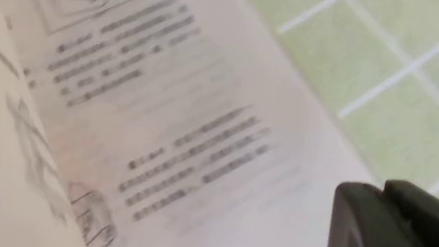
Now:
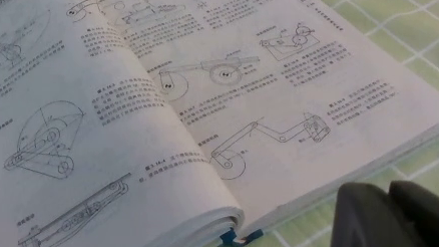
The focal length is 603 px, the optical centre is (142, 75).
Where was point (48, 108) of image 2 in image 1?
out of view
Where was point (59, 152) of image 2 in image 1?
out of view
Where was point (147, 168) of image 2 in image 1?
out of view
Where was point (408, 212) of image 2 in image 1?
on the gripper
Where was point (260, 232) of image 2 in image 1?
out of view
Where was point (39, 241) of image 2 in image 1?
out of view
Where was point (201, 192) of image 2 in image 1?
out of view
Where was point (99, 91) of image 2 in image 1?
out of view
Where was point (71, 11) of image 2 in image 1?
out of view
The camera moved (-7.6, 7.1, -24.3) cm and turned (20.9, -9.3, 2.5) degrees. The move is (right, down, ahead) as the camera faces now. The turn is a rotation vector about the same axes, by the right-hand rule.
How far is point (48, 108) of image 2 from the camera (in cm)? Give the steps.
Match in image 1: out of view, so can't triangulate
Depth ≈ 43.6 cm
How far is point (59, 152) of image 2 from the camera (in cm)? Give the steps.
Match in image 1: out of view, so can't triangulate
Depth ≈ 41.0 cm
